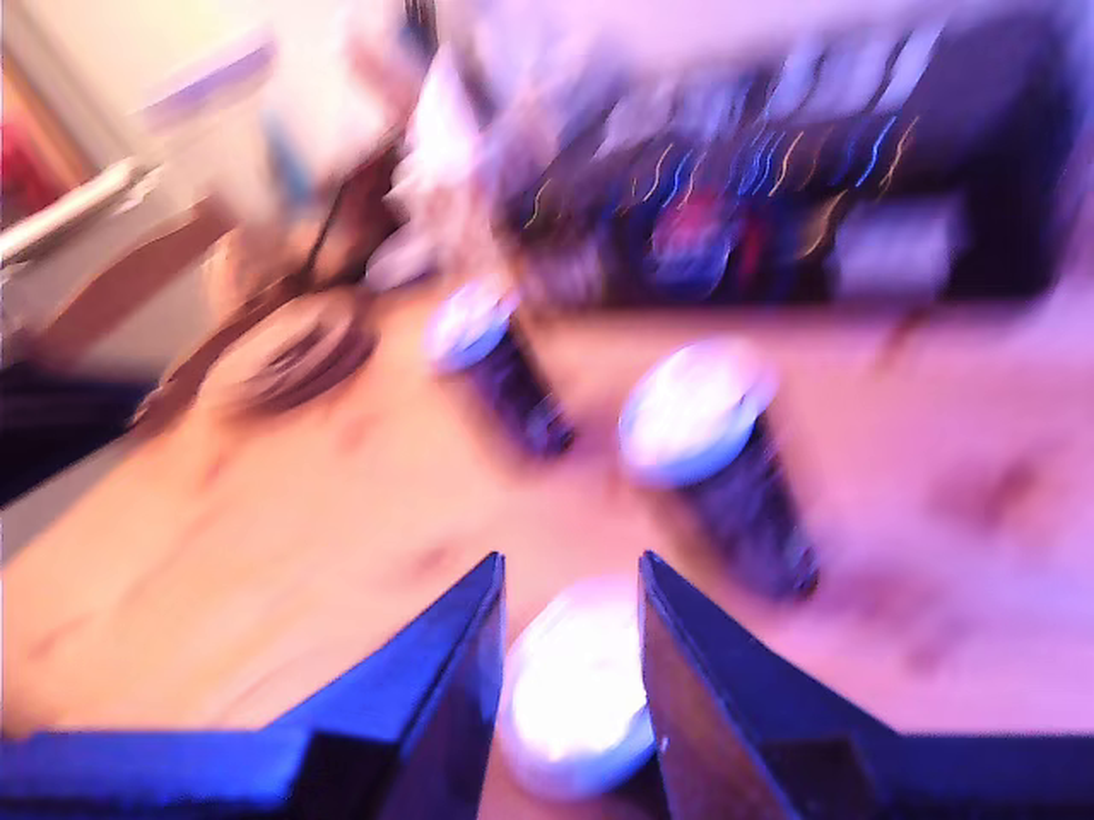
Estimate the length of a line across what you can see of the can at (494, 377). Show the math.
Physical size ≈ 11.3 cm
Opposite edges: (456, 293), (528, 452)
Size in the image = √((528 − 456)² + (452 − 293)²) = 175 px
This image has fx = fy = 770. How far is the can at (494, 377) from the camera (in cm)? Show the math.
Distance = focal length × physical size ÷ size in the image = 770 × 11.3 ÷ 175 = 49.7 cm
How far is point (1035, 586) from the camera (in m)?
0.316
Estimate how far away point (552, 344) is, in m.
0.645
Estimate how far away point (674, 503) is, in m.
0.318
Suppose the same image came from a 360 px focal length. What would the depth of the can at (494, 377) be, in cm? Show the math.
Distance = focal length × physical size ÷ size in the image = 360 × 11.3 ÷ 175 = 23.2 cm
